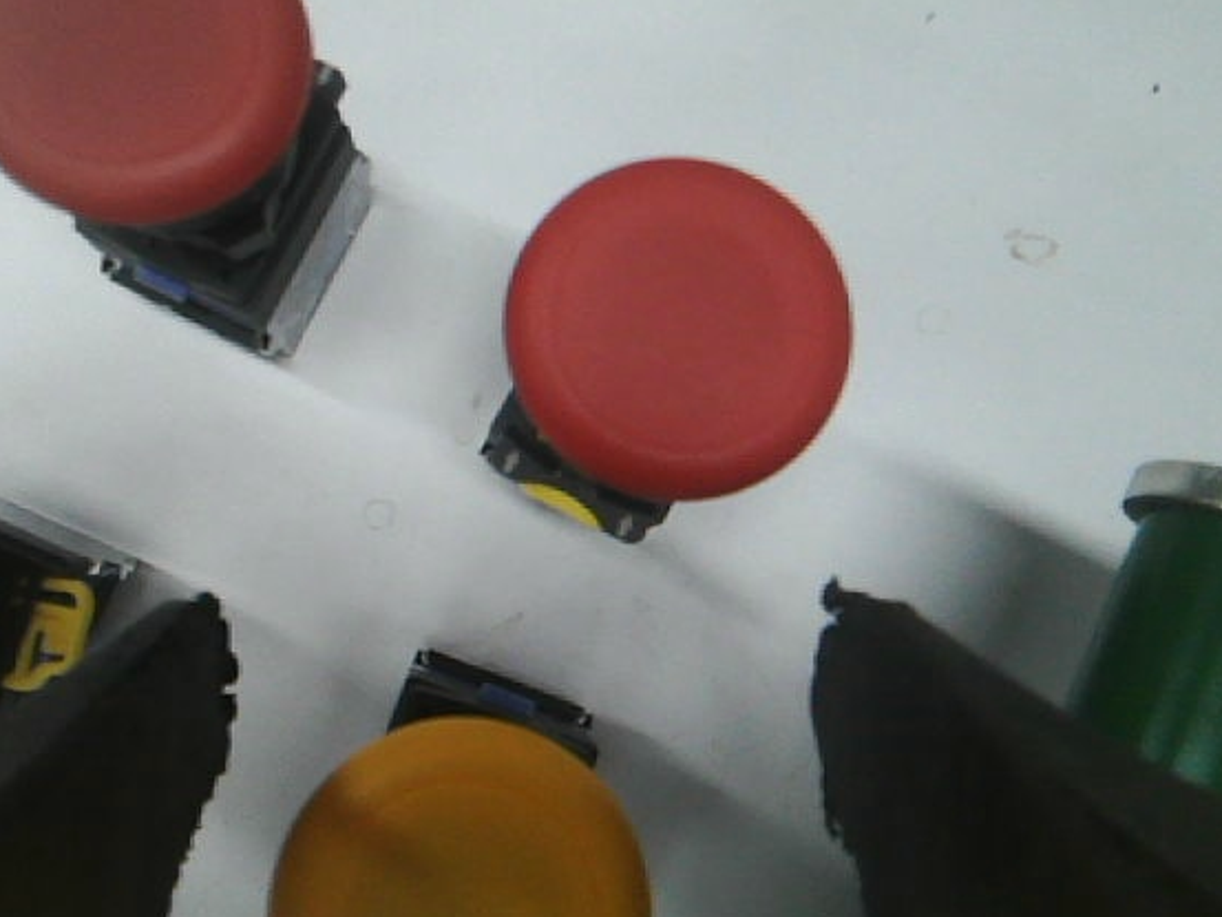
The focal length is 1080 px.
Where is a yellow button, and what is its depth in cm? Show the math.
Location: (465, 867)
Endpoints: (281, 859), (641, 859)
Span in pixels = 641 - 281 = 360 px
True span ~ 3.6 cm
Depth = focal length * true span / span in pixels = 1080 * 3.6 / 360 = 10.8 cm
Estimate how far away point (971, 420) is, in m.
0.194
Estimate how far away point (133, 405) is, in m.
0.187
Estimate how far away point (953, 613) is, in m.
0.189
